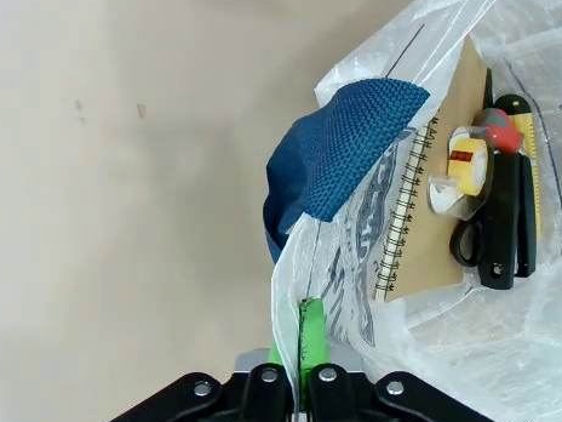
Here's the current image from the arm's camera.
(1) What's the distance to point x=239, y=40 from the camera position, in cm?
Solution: 37.1 cm
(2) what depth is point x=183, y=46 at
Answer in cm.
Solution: 36.8 cm
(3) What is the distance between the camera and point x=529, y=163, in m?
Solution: 0.236 m
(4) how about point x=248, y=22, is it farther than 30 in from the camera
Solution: no
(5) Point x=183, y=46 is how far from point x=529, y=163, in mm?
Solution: 299 mm
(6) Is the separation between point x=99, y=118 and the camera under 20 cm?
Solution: no
